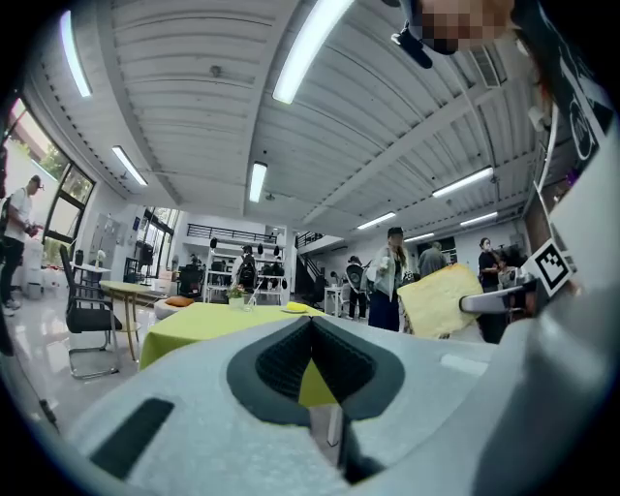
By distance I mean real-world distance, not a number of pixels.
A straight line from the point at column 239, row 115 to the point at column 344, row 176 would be 2054 mm long.
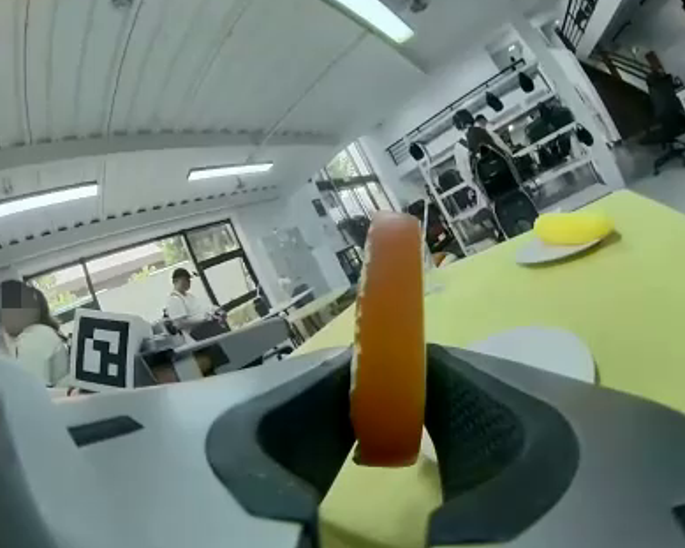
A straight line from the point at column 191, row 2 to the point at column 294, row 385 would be 2328 mm long.
